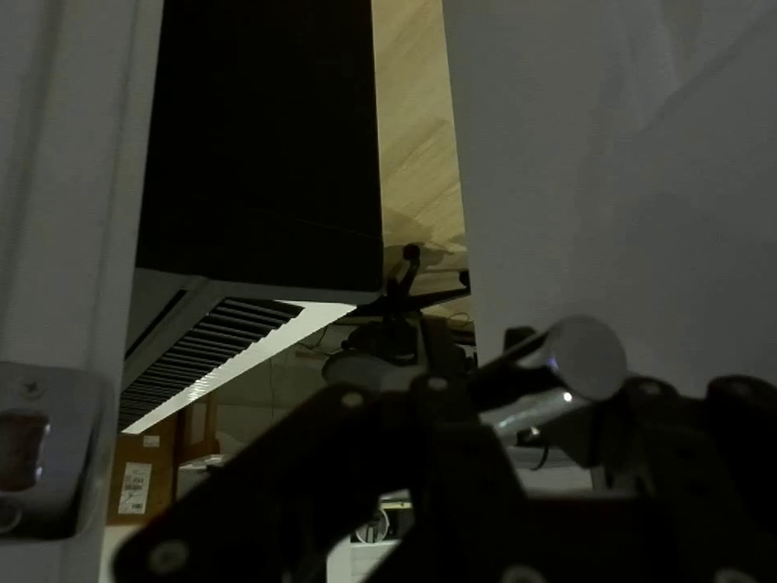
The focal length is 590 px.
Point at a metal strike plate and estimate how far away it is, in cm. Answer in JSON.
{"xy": [31, 453], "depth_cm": 19.9}
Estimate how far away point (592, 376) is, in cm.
12.8
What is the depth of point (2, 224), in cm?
21.3
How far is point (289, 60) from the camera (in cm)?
67.3
